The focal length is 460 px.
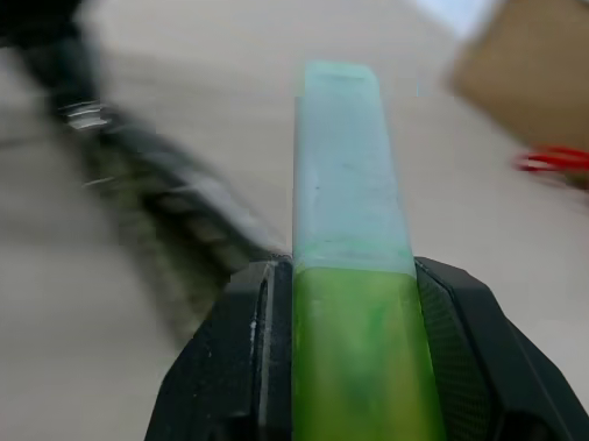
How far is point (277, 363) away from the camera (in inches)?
2.63

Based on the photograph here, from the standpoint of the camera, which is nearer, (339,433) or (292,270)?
(339,433)

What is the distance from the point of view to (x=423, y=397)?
0.075 meters

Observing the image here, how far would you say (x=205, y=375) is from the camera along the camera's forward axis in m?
0.063

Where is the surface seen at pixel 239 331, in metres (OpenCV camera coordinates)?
(-0.009, 0.017, 0.071)

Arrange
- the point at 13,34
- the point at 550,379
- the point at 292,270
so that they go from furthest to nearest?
the point at 13,34 → the point at 292,270 → the point at 550,379

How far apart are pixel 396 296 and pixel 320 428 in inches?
1.09

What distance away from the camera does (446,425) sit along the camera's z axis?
72mm

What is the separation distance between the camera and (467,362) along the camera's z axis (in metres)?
0.066

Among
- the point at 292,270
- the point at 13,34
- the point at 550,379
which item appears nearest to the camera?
the point at 550,379

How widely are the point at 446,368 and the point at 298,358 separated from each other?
2.4 cm

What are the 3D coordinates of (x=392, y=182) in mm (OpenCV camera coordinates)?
(24, -9, 113)

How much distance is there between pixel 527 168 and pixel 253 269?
1.399ft

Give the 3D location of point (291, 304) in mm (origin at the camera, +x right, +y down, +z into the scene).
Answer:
(-1, 15, 81)

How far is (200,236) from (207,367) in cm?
12.9

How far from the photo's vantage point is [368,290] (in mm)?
86

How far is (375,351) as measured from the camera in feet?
0.257

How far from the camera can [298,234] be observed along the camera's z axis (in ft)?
0.331

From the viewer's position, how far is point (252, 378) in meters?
0.062

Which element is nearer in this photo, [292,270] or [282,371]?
[282,371]

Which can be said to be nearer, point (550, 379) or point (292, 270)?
point (550, 379)
